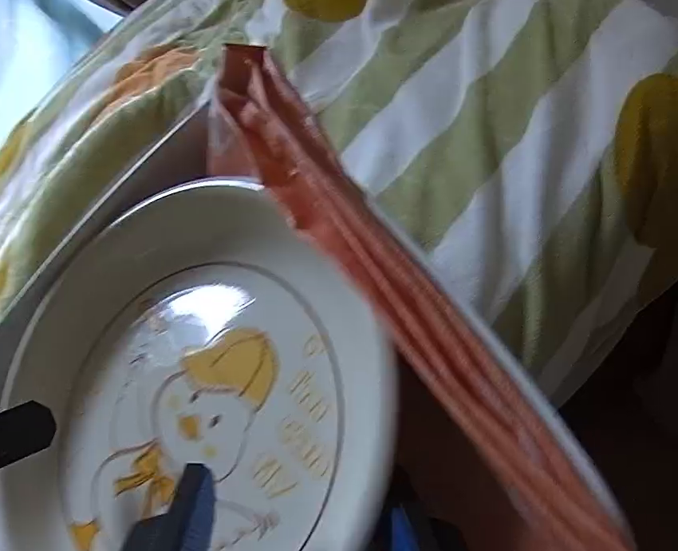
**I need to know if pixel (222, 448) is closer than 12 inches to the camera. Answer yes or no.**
Yes.

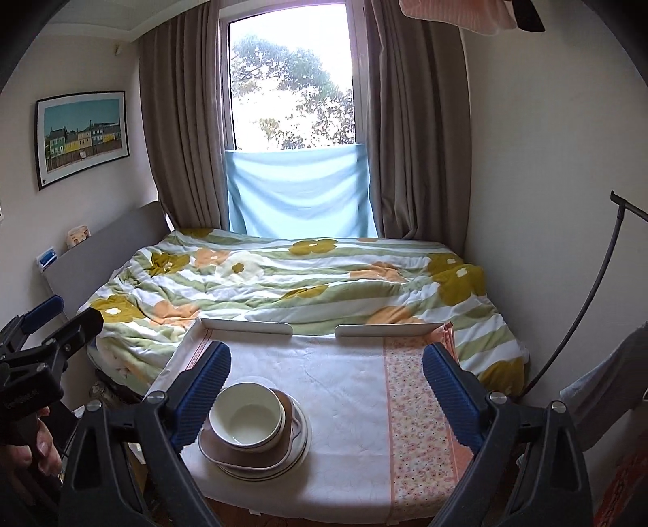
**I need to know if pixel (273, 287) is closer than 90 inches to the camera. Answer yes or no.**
Yes.

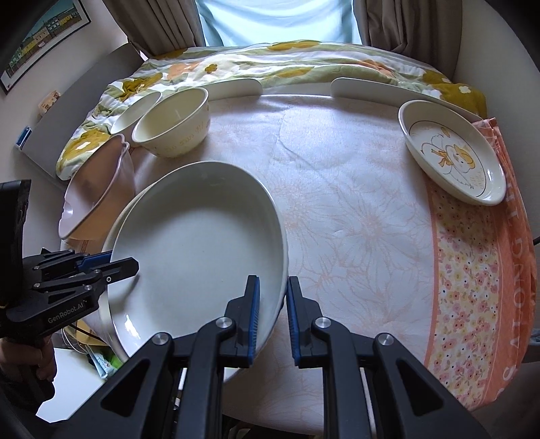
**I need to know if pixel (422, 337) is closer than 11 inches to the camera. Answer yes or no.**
Yes.

